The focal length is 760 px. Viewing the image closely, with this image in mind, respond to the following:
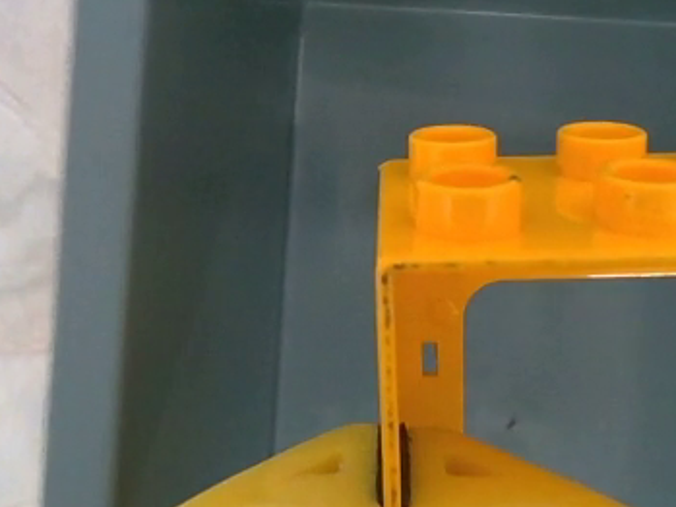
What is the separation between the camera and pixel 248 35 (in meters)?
0.150

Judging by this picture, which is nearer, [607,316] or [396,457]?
[396,457]

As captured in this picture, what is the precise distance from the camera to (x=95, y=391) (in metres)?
0.100

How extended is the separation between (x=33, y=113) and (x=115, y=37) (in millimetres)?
135

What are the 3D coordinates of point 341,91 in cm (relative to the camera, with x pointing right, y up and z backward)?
(0.1, 4.4, -20.5)

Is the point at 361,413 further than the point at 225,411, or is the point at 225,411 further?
the point at 361,413

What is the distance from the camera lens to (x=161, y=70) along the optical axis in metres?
0.104

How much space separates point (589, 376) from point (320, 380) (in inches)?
2.86

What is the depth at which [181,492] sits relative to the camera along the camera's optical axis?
5.20 inches

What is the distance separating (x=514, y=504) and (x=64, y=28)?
19.2cm

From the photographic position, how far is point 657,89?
0.646ft

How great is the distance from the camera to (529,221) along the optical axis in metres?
0.066

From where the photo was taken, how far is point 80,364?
10.0 centimetres

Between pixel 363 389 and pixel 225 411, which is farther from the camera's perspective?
pixel 363 389

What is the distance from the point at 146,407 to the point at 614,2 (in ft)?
0.478

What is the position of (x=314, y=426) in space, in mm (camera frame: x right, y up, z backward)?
(-6, -47, -212)

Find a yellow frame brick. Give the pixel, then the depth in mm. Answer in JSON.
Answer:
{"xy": [653, 202], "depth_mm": 60}

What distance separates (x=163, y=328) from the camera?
115 millimetres
